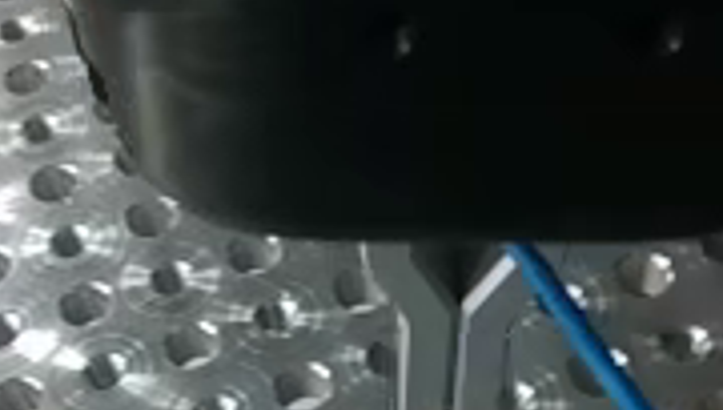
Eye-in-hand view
If I'm looking through this camera, how far away is the spot at <568, 347>? 186 mm
Does the gap between the lens and the spot at <311, 319> exceed 90 mm? Answer yes or no. yes
distance the spot at <692, 355> and the spot at <568, 347> 18 mm
Measure the spot at <343, 283> to the spot at <520, 355>, straight line. 32 mm
Can you measure the spot at <311, 319> to the spot at <323, 299>? 4 mm
Depth of the spot at <54, 359> from the viewer? 193 mm
